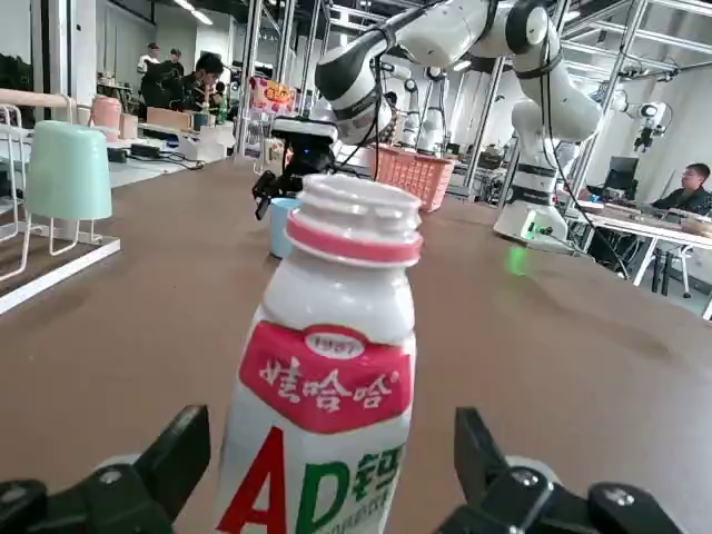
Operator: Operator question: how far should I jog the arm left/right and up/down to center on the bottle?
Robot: For a straight-on approach to the bottle, shift the end effector 0.1 inches left and 1.1 inches up.
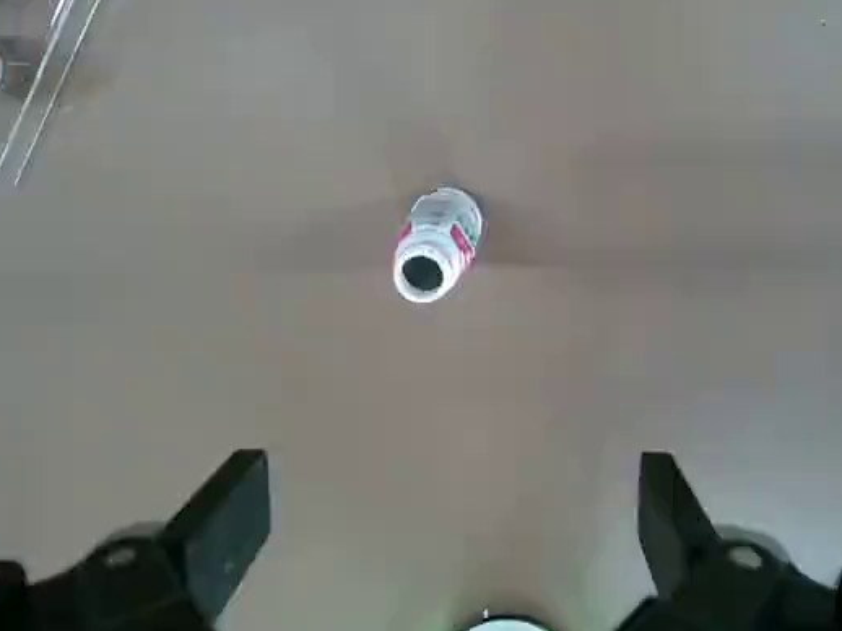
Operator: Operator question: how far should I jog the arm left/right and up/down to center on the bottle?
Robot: For a straight-on approach to the bottle, shift the end effector 1.5 inches left and 0.9 inches up.
